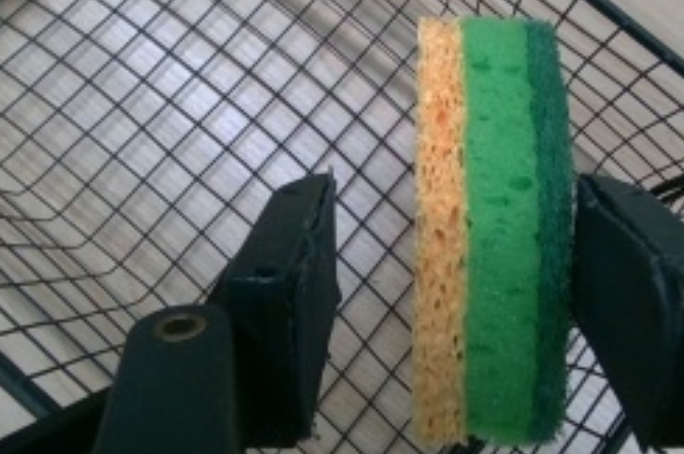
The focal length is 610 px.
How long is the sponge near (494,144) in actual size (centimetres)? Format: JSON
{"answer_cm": 8.0}
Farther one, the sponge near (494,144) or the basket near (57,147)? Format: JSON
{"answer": "basket"}
